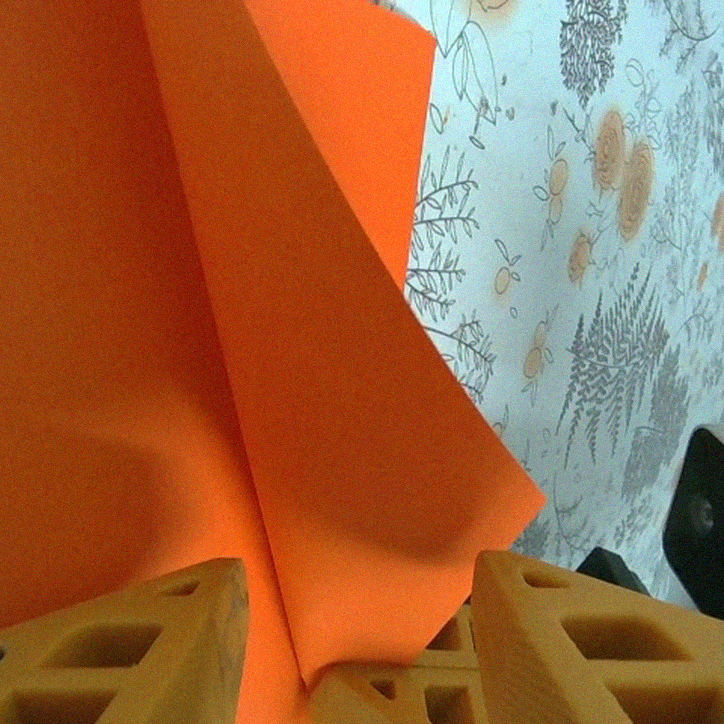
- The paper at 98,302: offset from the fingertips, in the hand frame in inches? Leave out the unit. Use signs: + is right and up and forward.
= (-1.4, 1.7, 0.3)
